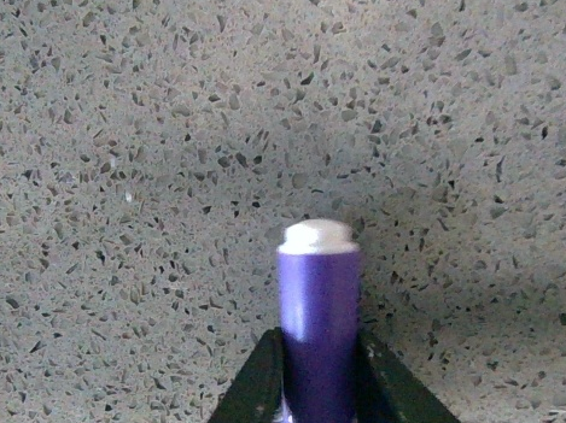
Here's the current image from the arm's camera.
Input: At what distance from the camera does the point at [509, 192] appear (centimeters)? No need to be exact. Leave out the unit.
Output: 10
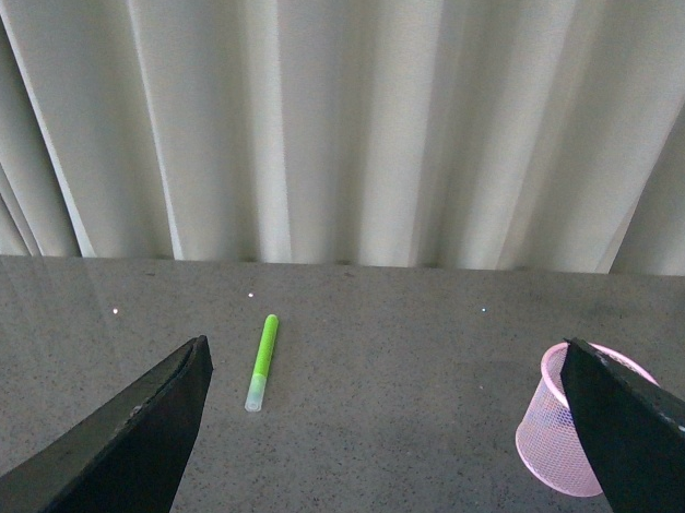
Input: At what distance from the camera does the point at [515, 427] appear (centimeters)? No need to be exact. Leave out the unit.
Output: 42
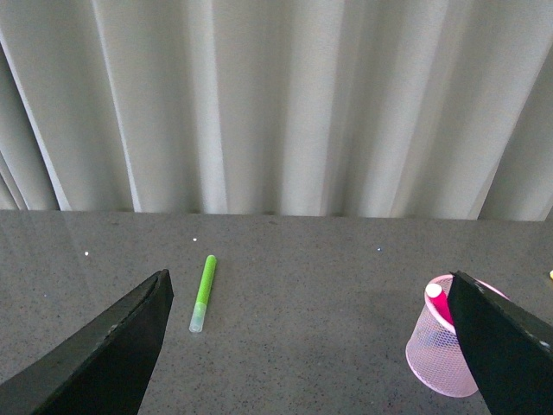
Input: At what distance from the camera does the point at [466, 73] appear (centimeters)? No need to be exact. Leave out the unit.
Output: 55
